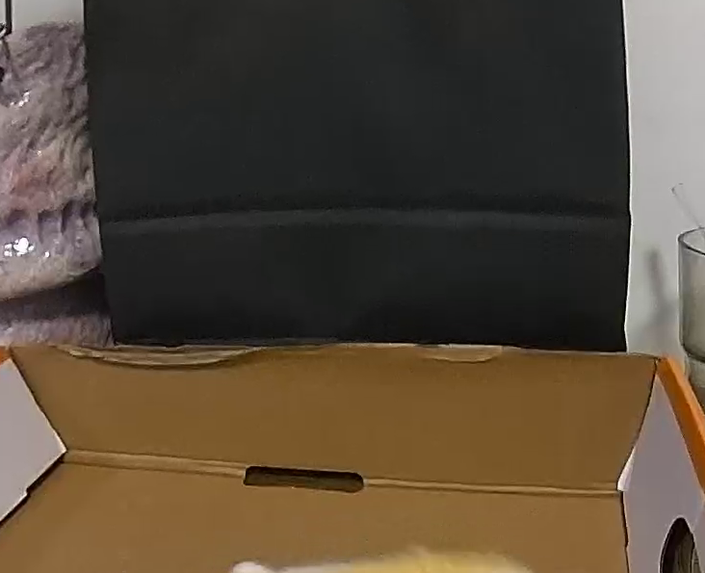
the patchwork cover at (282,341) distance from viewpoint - not visible
pixel (361,534) depth - 29.5 cm
depth to pixel (115,455) - 36.0 cm
est. distance the open box at (339,429) to pixel (5,540) - 17.3 cm
